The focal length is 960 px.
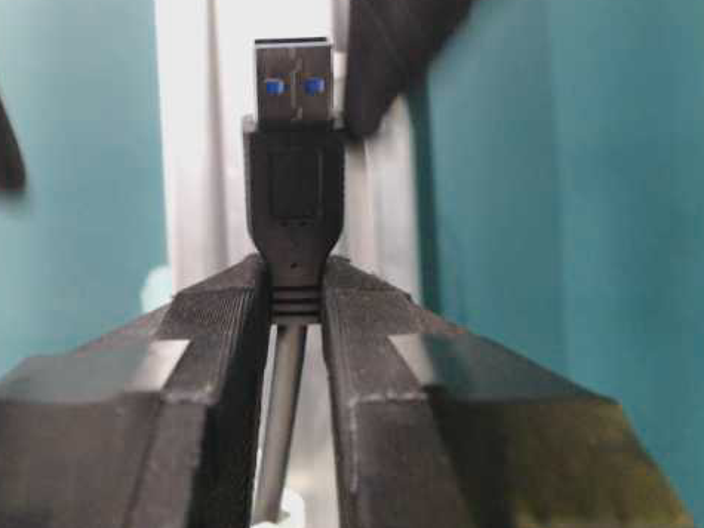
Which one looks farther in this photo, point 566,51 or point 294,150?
point 566,51

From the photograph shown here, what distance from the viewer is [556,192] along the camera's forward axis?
0.264 meters

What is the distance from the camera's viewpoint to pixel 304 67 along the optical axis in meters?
0.151

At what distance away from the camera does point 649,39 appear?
267 mm

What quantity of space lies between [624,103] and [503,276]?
2.30 inches

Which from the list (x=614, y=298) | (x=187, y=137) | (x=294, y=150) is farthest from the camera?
(x=614, y=298)

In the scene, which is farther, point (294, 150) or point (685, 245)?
point (685, 245)

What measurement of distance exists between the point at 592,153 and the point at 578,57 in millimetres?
27

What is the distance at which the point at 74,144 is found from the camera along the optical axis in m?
0.252

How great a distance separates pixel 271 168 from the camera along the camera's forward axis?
15.4 cm

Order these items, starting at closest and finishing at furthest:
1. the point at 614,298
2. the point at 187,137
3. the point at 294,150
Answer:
the point at 294,150, the point at 187,137, the point at 614,298

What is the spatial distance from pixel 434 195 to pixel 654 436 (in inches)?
3.45

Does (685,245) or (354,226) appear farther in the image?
(685,245)

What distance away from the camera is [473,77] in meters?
0.263

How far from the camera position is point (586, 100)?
0.265 m

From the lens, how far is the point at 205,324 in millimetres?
110

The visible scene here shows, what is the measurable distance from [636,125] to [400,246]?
0.081 meters

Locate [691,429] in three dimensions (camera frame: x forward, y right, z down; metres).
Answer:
(0.264, 0.091, 0.044)

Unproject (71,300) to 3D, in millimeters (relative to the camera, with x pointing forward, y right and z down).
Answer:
(251, -74, 10)

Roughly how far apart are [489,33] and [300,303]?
0.133 meters

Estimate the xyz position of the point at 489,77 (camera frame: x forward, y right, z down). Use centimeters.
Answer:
(26.3, 3.7, -5.1)

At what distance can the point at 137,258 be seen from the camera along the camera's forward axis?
0.253 meters

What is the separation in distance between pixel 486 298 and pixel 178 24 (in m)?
0.107
